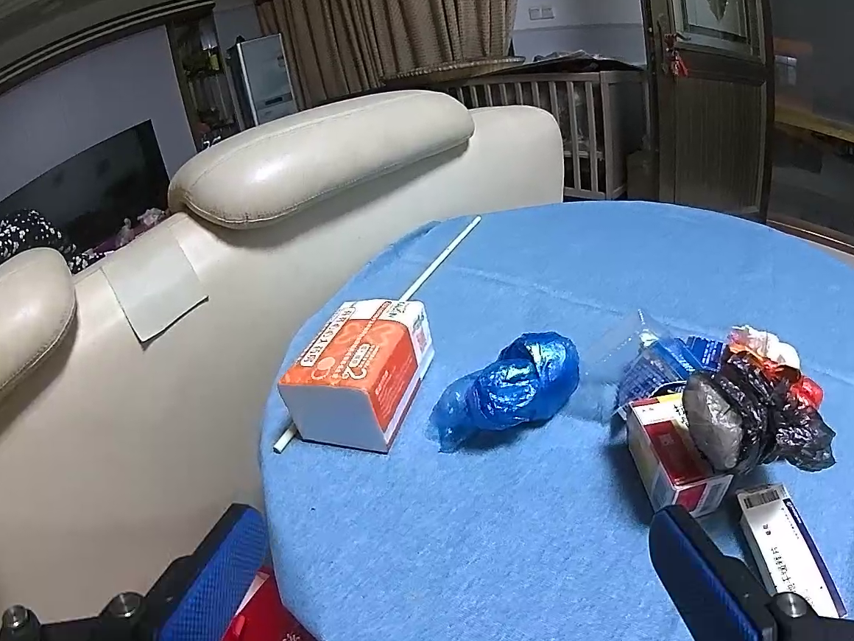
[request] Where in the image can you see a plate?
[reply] Not in frame
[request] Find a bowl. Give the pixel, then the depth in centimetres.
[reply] Not found
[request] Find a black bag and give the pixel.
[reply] (750, 415)
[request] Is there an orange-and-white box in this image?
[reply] Yes
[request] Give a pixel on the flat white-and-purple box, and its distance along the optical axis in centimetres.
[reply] (787, 548), 22.7 centimeters
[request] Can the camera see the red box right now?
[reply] Yes
